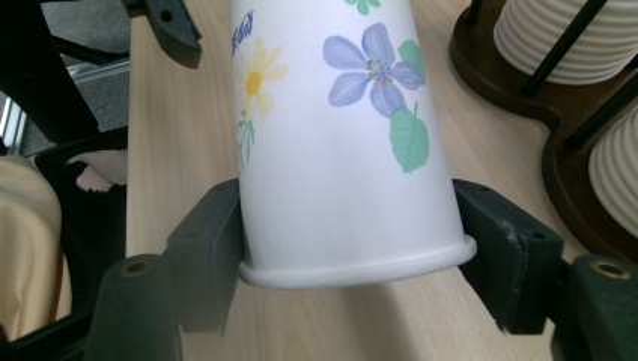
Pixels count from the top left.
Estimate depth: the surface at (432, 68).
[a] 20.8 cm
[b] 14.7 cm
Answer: a
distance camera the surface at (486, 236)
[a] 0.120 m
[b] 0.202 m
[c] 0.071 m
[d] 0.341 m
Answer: c
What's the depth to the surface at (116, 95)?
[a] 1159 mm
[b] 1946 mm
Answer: a
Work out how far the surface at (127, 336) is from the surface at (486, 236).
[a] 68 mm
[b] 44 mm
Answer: a
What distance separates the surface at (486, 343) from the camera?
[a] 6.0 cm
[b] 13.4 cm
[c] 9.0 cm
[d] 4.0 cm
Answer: b
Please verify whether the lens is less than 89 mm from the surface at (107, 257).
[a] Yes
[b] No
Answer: b
